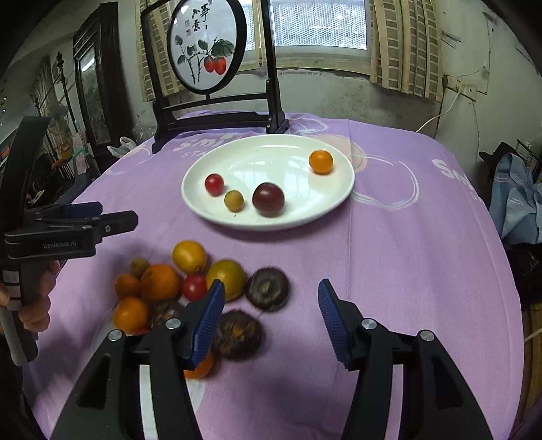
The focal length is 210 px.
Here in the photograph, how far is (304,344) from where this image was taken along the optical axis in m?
0.16

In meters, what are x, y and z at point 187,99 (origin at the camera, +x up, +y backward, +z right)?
(0.826, -1.038, -0.532)

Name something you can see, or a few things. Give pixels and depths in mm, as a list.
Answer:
- dark plum (268, 199): 241 mm
- red tomato (214, 184): 287 mm
- white plate (308, 197): 283 mm

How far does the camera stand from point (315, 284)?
7.80 inches

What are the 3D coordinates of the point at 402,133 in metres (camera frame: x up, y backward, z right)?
(0.249, -0.414, 0.333)

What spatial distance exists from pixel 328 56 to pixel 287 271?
3.355ft

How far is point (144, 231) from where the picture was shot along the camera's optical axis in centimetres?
27.1

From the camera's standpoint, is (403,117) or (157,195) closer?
(157,195)

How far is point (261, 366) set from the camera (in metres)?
0.15

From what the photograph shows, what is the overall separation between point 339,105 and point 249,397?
1116mm

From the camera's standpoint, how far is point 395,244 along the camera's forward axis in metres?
0.21

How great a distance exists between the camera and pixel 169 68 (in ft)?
2.66

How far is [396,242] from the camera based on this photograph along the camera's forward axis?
214 millimetres

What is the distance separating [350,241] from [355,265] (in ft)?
0.11

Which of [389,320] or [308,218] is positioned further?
[308,218]

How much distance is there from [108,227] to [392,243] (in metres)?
0.28

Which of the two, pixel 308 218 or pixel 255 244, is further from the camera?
pixel 255 244

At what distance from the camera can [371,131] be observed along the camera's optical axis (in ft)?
1.36
